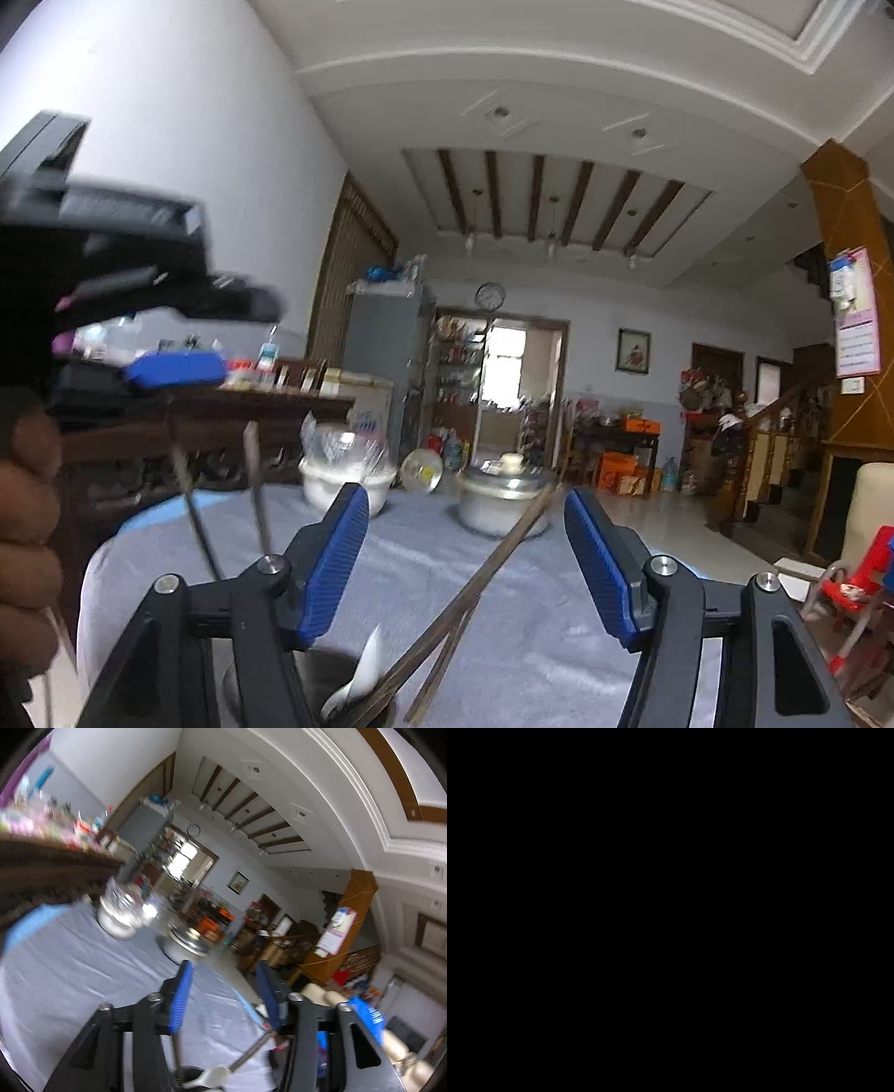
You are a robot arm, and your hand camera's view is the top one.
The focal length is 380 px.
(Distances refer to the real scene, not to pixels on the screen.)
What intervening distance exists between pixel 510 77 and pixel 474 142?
29.29 inches

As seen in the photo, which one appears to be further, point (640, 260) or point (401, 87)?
point (640, 260)

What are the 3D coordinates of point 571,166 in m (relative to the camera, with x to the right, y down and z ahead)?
(0.993, -1.633, 2.701)

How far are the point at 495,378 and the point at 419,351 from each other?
1.791 metres

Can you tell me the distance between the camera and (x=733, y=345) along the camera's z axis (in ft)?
13.941

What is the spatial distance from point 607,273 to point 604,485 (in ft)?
8.664

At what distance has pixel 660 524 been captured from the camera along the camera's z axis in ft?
8.704

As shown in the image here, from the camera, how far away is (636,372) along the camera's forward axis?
4513mm

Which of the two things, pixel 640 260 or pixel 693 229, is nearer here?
pixel 693 229

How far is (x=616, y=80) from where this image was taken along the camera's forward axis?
159.0 centimetres

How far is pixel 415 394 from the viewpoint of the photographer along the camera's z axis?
3533 millimetres

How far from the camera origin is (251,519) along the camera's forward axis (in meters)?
0.498

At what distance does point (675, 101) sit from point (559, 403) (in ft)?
12.257

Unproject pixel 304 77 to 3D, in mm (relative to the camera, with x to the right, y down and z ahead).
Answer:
(-950, -1881, 1842)

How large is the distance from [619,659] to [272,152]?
2.572 metres

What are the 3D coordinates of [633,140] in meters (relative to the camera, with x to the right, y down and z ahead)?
(1.260, -1.568, 2.081)

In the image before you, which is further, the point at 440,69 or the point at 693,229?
the point at 693,229

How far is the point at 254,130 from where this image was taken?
1660mm

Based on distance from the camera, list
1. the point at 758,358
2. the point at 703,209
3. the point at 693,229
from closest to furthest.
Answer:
the point at 703,209
the point at 693,229
the point at 758,358

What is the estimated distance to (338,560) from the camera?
0.275 feet

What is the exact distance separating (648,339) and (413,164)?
3.584m

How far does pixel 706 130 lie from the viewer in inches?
66.61

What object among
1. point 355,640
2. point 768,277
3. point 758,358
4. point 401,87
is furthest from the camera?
point 758,358
